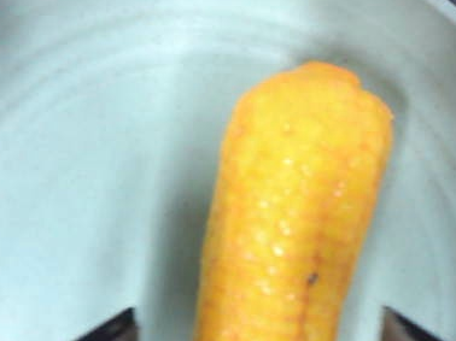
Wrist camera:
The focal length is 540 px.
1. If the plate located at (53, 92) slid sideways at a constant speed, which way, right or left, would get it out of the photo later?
right
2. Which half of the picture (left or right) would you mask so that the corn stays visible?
left
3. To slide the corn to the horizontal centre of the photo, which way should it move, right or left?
left
